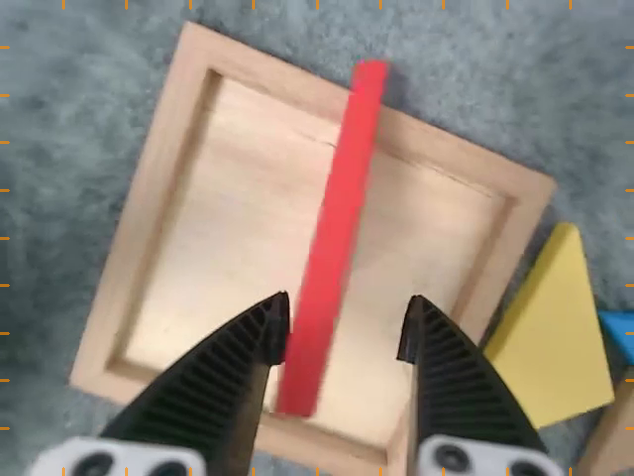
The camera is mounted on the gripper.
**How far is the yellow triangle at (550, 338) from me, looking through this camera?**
15.3 cm

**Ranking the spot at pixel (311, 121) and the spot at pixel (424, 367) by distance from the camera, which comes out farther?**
the spot at pixel (311, 121)

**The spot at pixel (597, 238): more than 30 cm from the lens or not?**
no

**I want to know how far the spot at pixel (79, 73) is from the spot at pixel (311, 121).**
7.4 cm

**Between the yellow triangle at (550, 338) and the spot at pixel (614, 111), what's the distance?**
7.8 cm

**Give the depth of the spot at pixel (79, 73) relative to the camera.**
14.1 cm

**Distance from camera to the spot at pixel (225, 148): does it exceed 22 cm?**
no

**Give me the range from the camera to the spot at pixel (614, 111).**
14.8 cm

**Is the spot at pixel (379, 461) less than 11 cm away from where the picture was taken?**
no

